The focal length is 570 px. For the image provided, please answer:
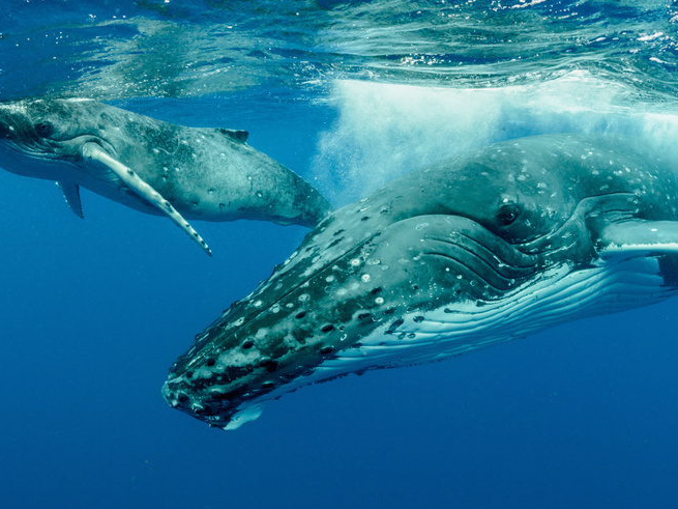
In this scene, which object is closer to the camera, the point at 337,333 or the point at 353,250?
the point at 337,333

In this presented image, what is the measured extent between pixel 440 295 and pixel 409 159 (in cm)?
3653

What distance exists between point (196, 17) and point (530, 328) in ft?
29.8

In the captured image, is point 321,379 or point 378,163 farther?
point 378,163

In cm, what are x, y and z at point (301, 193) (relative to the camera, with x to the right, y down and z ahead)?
(-47, -79, 729)

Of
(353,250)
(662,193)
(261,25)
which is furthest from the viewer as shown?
(261,25)

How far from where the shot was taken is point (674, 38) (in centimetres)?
1156

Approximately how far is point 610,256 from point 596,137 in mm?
2318

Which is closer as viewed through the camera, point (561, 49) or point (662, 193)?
point (662, 193)

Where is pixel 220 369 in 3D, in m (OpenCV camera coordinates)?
(-0.52, 0.51, 2.60)

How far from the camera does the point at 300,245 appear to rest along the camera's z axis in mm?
3819

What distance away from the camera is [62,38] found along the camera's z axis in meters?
11.3

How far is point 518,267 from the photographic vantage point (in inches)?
143

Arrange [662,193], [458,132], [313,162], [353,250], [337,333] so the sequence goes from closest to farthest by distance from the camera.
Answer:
[337,333], [353,250], [662,193], [458,132], [313,162]

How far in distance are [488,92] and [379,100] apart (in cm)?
450

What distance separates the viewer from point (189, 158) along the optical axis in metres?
6.43

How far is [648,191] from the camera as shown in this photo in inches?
196

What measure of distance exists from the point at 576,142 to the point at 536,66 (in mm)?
11201

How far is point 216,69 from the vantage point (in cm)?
1577

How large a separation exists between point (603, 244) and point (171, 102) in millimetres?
19630

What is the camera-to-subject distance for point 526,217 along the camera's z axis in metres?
3.91

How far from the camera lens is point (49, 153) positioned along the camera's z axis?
6.24 metres

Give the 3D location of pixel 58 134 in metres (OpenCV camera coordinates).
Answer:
(-2.92, -1.26, 6.04)
